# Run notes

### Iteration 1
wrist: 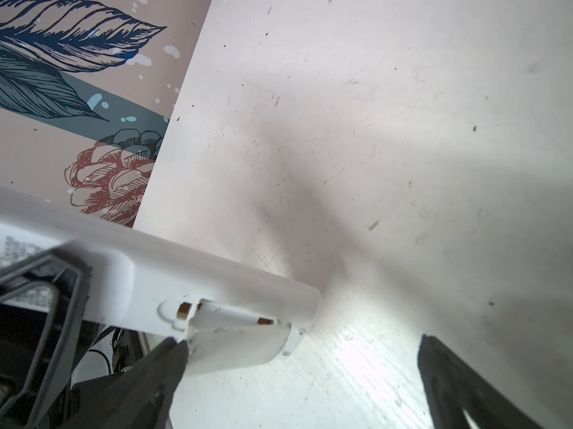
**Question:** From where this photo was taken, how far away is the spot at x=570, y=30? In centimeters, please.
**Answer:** 10.1

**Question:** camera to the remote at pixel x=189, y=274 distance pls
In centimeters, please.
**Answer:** 11.3

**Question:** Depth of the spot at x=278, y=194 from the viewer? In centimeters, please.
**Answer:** 21.8

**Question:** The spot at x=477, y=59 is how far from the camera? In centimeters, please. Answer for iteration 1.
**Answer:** 12.5


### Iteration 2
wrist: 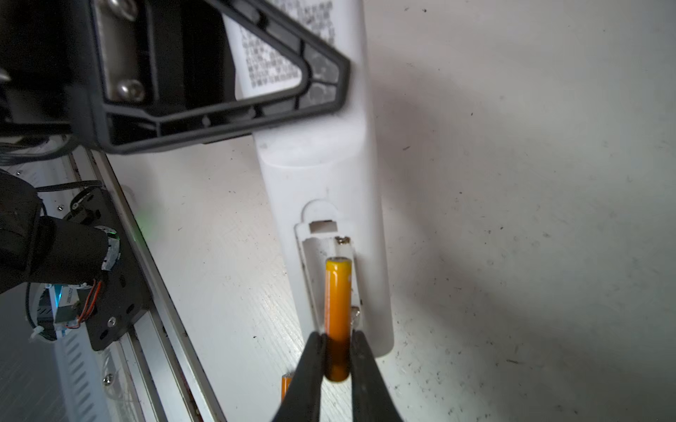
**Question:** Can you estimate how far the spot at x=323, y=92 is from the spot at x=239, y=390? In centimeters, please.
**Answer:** 24.5

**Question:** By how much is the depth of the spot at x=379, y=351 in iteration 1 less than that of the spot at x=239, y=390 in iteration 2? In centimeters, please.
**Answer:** 7.3


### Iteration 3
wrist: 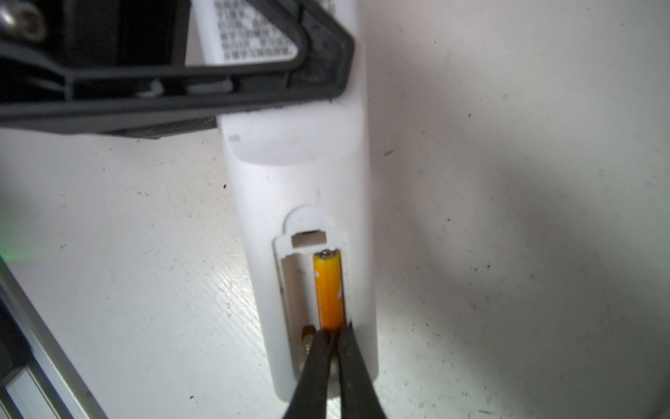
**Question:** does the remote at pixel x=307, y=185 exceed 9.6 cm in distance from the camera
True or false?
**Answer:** false

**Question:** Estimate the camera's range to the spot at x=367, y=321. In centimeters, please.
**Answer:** 8.8


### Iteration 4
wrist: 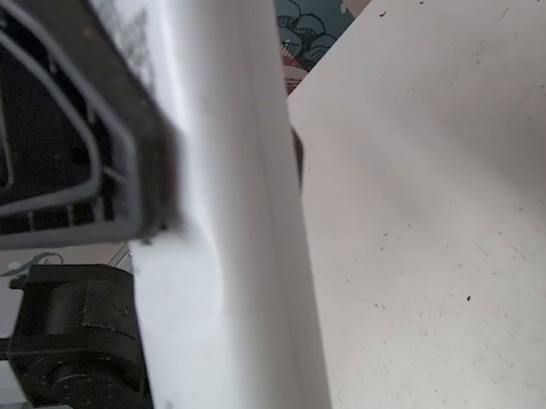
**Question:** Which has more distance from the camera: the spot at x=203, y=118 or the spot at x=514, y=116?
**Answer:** spot at x=514, y=116

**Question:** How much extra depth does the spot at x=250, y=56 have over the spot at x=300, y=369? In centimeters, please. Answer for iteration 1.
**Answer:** 12.1


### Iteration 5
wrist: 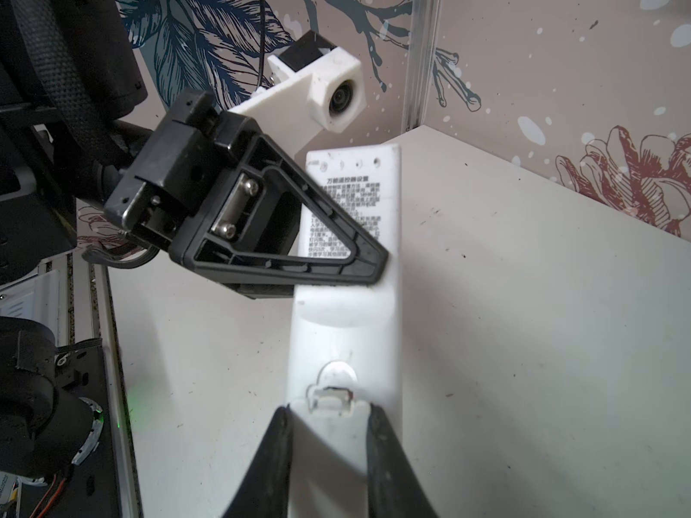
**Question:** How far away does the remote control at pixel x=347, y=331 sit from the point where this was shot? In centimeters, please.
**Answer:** 12.0

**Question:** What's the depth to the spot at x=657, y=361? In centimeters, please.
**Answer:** 32.3

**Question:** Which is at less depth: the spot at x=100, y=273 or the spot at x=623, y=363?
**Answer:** spot at x=623, y=363

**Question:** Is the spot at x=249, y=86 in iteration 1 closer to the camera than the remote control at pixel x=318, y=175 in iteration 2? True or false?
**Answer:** false

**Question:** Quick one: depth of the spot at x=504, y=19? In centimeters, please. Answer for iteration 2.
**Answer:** 27.2

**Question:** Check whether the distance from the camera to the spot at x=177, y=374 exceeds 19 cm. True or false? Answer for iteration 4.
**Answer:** false

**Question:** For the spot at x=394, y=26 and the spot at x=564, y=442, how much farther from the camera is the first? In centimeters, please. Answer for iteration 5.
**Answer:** 32.3

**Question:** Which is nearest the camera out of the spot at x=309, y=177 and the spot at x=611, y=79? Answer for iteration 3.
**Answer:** spot at x=309, y=177

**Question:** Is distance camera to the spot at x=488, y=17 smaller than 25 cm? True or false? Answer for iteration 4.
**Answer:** false

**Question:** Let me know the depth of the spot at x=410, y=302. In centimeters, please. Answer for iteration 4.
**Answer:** 29.3

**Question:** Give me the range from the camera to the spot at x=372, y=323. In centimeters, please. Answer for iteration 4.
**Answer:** 31.0

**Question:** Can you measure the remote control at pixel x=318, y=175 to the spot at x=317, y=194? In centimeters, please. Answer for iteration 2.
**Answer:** 0.7

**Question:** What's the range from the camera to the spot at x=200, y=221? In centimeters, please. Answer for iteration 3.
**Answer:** 18.7

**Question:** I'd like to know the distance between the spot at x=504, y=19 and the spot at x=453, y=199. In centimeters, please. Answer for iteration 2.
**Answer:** 22.0

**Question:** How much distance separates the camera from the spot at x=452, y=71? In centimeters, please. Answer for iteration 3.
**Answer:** 19.5

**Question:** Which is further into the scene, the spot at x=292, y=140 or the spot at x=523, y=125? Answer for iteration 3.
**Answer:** spot at x=523, y=125

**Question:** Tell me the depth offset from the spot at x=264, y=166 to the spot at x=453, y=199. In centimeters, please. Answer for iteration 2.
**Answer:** 12.4

